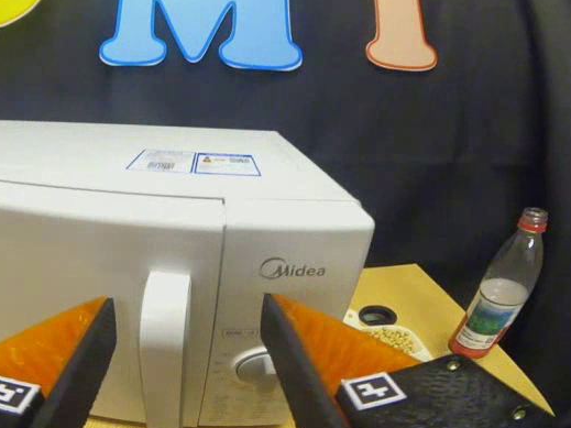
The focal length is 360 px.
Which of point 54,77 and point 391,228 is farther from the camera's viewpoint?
point 391,228

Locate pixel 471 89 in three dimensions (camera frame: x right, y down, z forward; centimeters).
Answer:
(38.9, -25.4, 61.5)

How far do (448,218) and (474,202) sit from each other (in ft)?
0.238

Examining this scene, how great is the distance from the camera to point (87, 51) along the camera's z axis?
483 millimetres

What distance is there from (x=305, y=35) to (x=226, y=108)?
0.202 m

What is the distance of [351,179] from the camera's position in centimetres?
63.7

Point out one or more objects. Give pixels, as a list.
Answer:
- clear plastic bottle (500, 288)
- round knob (254, 365)
- door handle (163, 349)
- white microwave (95, 233)

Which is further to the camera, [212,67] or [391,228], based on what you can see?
[391,228]

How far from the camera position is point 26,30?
0.435 meters

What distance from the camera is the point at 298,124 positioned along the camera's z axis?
23.58 inches

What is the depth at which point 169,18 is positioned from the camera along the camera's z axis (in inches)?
19.24

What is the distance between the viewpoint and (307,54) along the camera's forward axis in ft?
1.832

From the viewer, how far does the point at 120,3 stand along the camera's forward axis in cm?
45.9

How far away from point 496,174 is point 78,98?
831 millimetres

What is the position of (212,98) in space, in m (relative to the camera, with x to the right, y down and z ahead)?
(-0.116, -0.219, 0.559)

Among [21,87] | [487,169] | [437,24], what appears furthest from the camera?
[487,169]

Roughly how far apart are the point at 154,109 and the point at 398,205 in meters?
0.486

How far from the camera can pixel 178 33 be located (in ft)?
1.650
